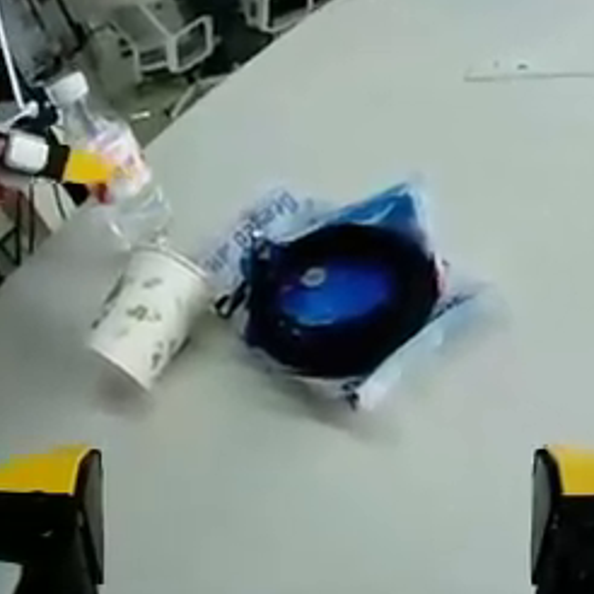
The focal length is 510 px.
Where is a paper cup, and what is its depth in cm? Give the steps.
Location: (148, 315)
Opposite edges: (114, 288), (188, 338)
Size in pixels = √((188 - 114)² + (338 - 288)²) = 89 px
Real size ≈ 5.7 cm
Distance = focal length × real size / size in pixels = 510 × 5.7 / 89 = 32.7 cm
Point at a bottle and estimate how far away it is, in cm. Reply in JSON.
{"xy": [138, 211], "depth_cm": 42.9}
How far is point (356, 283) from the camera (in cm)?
29.9
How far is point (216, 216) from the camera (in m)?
0.468
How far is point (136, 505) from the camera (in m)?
0.240
